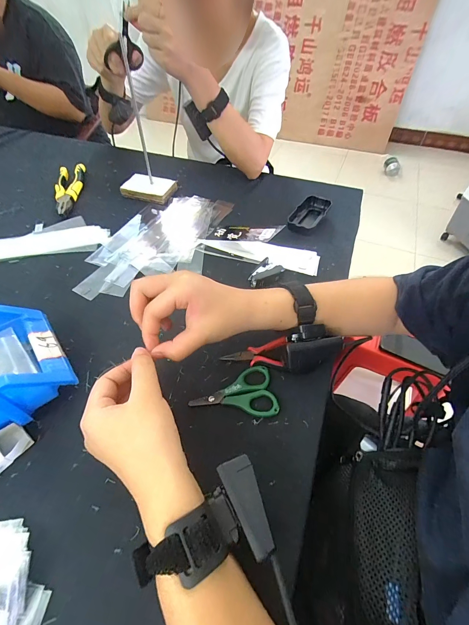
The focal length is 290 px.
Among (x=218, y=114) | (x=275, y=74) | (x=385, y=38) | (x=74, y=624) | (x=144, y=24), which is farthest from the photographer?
(x=385, y=38)

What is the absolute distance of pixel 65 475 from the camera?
0.275m

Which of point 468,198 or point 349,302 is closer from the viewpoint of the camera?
point 349,302

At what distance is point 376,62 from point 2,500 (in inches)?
116.22

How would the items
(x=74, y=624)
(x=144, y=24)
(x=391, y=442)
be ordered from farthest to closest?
(x=144, y=24) → (x=391, y=442) → (x=74, y=624)

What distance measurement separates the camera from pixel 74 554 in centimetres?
23.9

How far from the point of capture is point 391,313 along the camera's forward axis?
0.370 metres

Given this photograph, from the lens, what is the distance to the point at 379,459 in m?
0.336

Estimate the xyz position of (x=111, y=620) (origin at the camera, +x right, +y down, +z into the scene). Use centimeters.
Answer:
(-9.3, 23.3, 21.6)

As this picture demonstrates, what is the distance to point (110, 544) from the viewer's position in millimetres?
244

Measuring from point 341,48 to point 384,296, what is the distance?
8.168ft

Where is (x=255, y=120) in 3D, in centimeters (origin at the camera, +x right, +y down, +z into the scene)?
(4.6, -43.1, 64.1)

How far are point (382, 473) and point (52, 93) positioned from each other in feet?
4.743

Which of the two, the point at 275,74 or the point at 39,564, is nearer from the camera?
the point at 39,564

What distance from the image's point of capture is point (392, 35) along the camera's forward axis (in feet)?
6.158

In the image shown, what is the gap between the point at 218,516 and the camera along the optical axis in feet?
0.691

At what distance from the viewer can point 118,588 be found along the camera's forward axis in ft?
0.745

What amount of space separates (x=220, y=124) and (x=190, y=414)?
51.9cm

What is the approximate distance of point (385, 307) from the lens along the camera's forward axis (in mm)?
371

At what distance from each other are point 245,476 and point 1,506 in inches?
8.85

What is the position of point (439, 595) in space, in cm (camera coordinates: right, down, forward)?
(16.3, 22.5, 22.7)

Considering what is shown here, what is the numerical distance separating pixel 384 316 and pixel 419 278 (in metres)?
0.060

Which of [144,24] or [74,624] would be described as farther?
[144,24]
